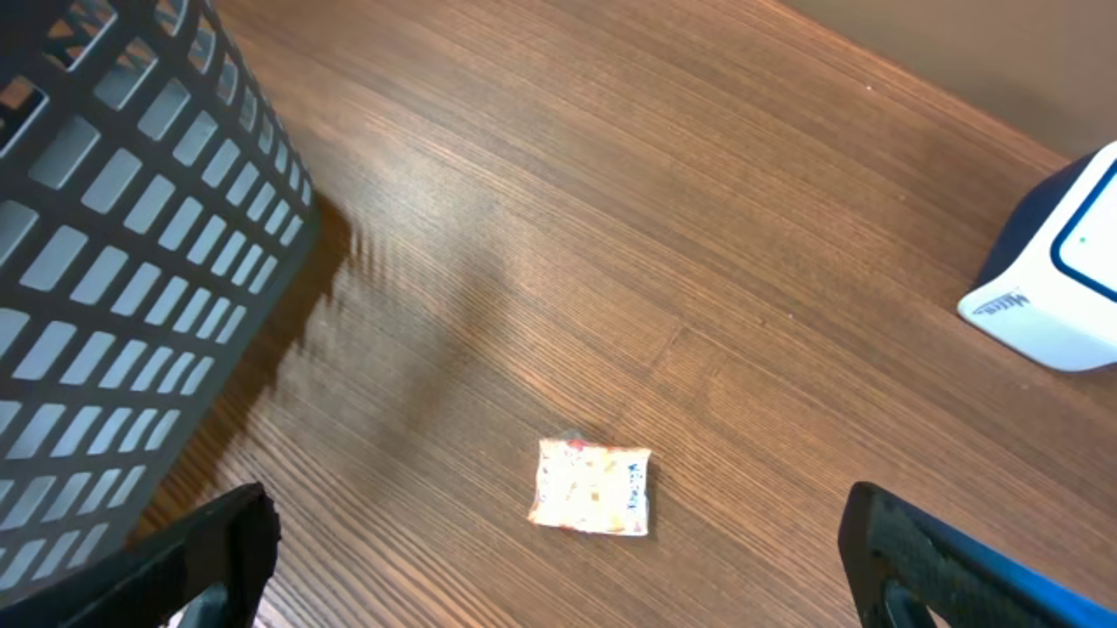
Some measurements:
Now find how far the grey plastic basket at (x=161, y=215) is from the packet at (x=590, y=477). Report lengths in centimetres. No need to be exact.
26 centimetres
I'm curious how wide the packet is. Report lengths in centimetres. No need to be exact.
7 centimetres
